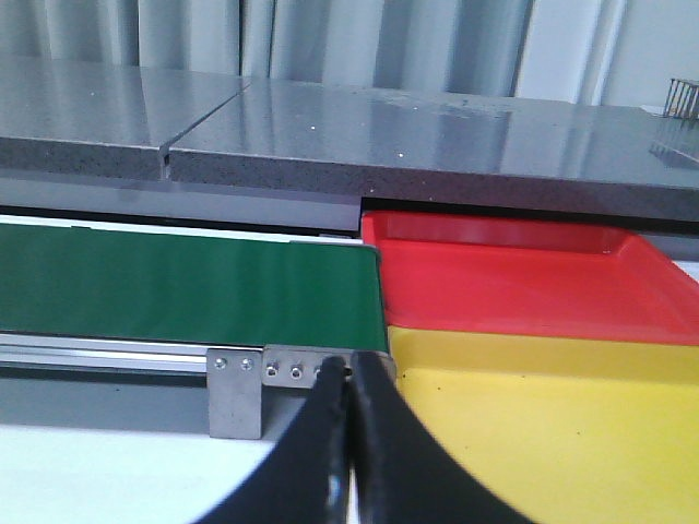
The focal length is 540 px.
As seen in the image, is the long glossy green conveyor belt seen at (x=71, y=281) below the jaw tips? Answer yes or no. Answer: No.
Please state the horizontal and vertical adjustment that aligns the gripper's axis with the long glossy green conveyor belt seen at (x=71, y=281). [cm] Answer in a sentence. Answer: The sideways and vertical offset from the gripper's axis to the long glossy green conveyor belt seen at (x=71, y=281) is 19.5 centimeters left and 8.1 centimeters down.
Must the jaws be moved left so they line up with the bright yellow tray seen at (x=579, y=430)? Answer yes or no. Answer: no
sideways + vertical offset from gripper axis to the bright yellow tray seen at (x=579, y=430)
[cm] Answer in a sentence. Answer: The sideways and vertical offset from the gripper's axis to the bright yellow tray seen at (x=579, y=430) is 15.5 centimeters right and 17.5 centimeters down.
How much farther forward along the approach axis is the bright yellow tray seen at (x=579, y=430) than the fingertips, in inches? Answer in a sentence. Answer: The forward distance from the fingertips along the approach axis to the bright yellow tray seen at (x=579, y=430) is 8.2 inches.
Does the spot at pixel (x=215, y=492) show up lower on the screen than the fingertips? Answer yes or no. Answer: Yes.
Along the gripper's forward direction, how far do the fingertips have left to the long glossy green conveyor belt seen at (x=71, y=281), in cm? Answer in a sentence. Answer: The remaining forward travel before the fingers are even with the long glossy green conveyor belt seen at (x=71, y=281) is 24.4 centimeters.
